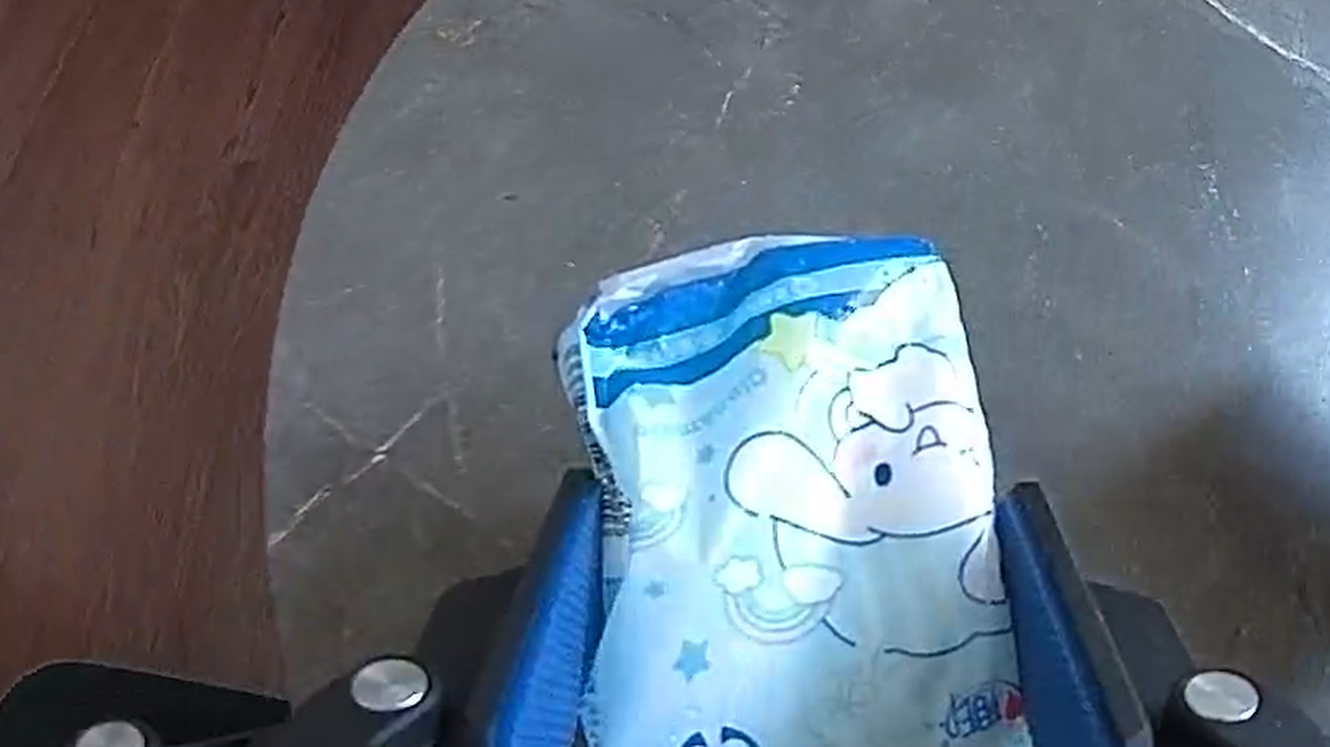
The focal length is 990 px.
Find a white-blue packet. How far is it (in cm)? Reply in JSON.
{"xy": [803, 662], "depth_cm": 10.1}
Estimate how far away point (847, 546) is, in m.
0.107
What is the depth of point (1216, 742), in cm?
6.8
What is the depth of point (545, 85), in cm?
20.9
